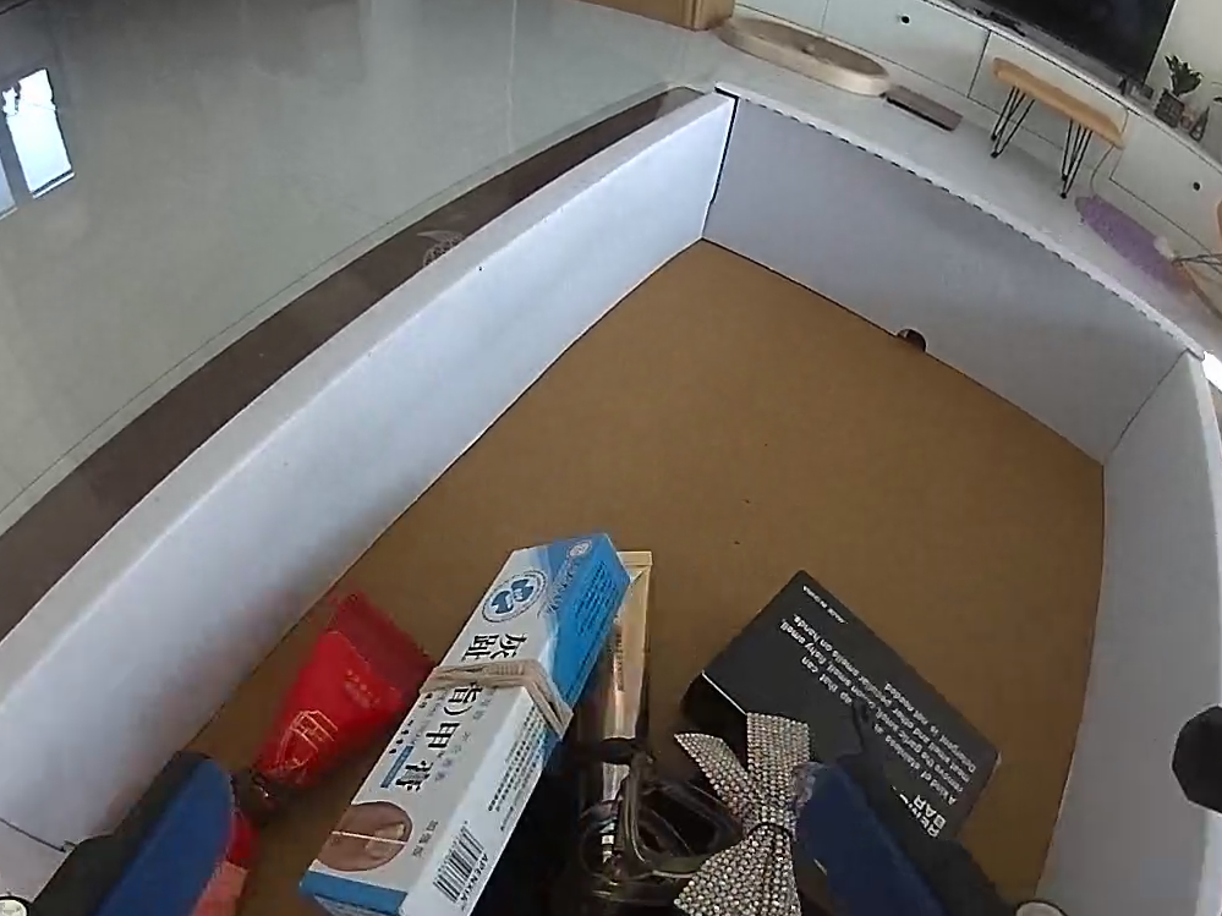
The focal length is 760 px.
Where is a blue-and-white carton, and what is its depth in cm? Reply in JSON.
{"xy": [467, 745], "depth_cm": 17.5}
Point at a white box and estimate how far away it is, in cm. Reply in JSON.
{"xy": [339, 426], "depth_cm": 21.1}
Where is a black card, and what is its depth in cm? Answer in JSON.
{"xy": [853, 684], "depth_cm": 22.2}
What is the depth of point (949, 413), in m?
0.35
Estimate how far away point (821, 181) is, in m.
0.35
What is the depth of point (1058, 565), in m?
0.30
